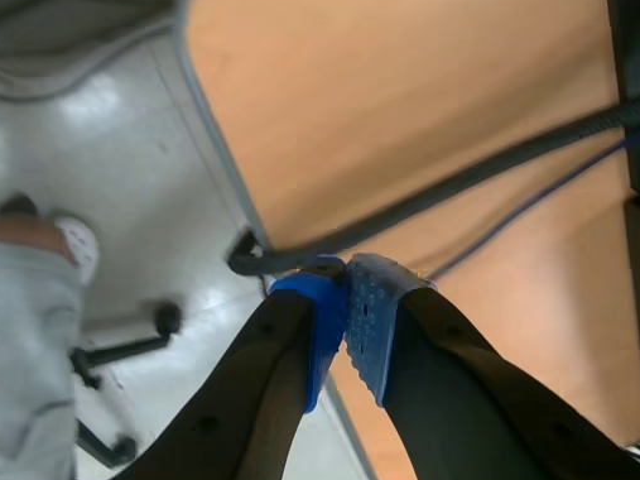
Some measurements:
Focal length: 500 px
Q1. Estimate the real-world distance between the surface at <38, 90> and the surface at <57, 255>.
(A) 21.3 in (B) 14.4 in (C) 31.5 in (D) 9.7 in
A1. (A) 21.3 in

Q2. Give the depth of the surface at <80, 436> relative to the camera.
(A) 122.3 in (B) 73.3 in (C) 43.9 in (D) 26.3 in
A2. (C) 43.9 in

Q3. When you look at this picture and think about how far things are from the camera, which would you say is nearer, the surface at <51, 130> or the surface at <436, 177>?
(A) the surface at <51, 130> (B) the surface at <436, 177>
A3. (B) the surface at <436, 177>

Q4. closest to cam between the surface at <188, 46> and the surface at <38, 90>?
(A) the surface at <38, 90> (B) the surface at <188, 46>
A4. (B) the surface at <188, 46>

Q5. please estimate depth for the surface at <57, 255>
(A) 112.5 in (B) 243.9 in (C) 23.9 in (D) 51.9 in
A5. (C) 23.9 in

Q6. the depth at the surface at <78, 177>?
(A) 41.1 in (B) 20.4 in
A6. (A) 41.1 in

